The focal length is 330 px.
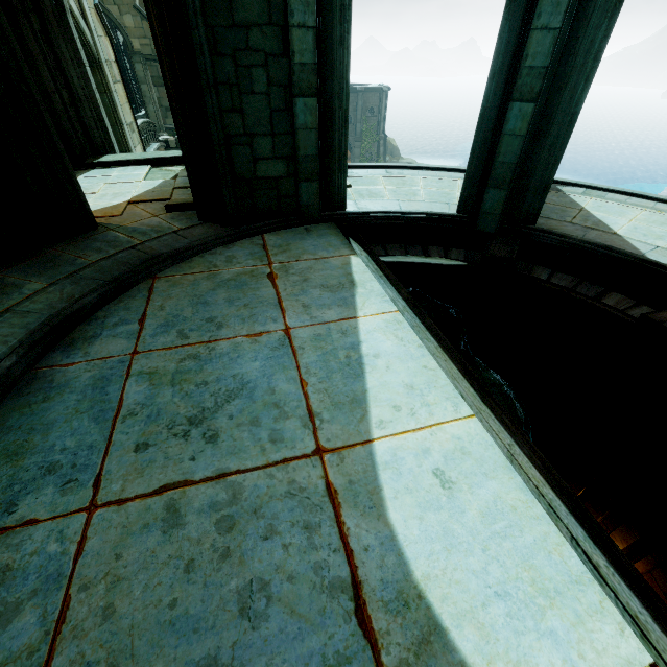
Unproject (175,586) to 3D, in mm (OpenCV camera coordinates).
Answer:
(-919, 1476, 1949)

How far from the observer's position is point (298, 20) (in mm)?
4498

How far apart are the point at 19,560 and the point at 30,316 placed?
288 cm

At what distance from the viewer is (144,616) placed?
72.6 inches

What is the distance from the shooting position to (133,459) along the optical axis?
8.41 ft

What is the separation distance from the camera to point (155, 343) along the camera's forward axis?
11.8 ft

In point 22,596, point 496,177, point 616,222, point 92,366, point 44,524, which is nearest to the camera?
point 22,596

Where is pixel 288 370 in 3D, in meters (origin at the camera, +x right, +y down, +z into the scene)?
(-0.44, 0.36, 3.32)

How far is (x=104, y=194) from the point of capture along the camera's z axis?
727 cm

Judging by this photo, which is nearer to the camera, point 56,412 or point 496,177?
point 56,412

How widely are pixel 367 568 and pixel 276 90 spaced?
19.4 feet

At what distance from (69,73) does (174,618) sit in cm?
1204

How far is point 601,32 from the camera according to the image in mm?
4328

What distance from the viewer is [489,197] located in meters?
5.72

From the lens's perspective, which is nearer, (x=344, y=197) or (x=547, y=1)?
(x=547, y=1)

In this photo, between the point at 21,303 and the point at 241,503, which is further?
the point at 21,303

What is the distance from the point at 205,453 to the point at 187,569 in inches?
30.6

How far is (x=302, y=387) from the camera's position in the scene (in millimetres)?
3136

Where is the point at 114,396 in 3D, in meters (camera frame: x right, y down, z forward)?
(-1.99, 0.57, 3.05)

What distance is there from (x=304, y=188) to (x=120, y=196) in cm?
427

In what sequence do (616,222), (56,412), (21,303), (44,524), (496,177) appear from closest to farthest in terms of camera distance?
(44,524) < (56,412) < (21,303) < (496,177) < (616,222)

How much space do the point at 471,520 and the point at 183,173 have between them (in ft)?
31.0

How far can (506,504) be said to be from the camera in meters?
2.32
